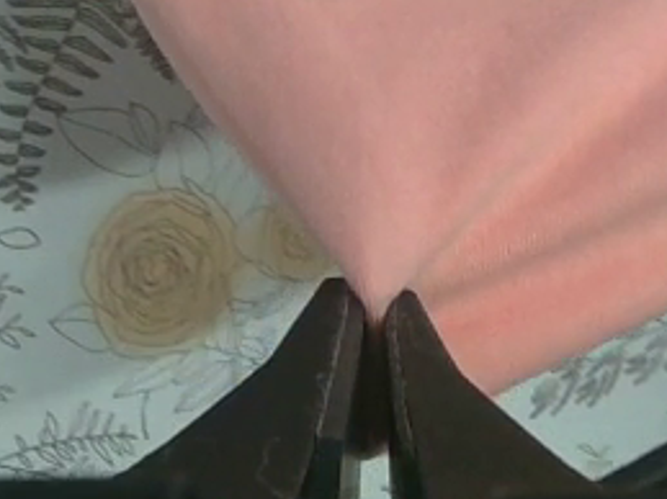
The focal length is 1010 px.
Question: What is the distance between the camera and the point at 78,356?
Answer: 23.3 cm

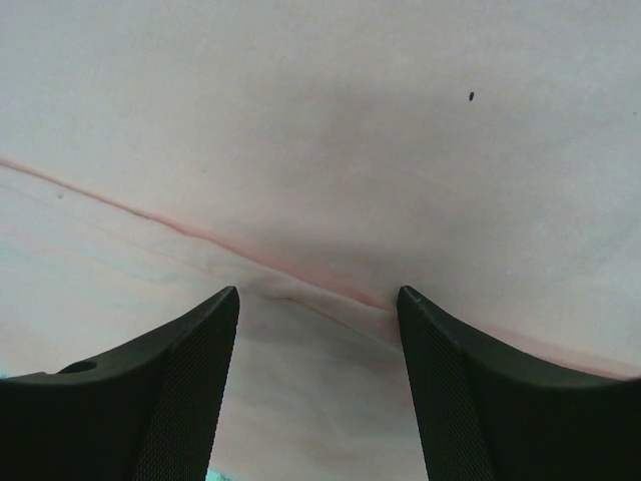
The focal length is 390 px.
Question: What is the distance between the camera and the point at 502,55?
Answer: 12.2 cm

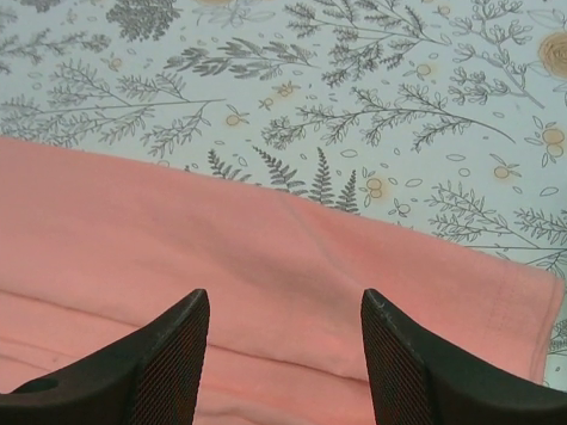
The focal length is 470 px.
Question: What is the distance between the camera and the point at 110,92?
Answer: 34.5 cm

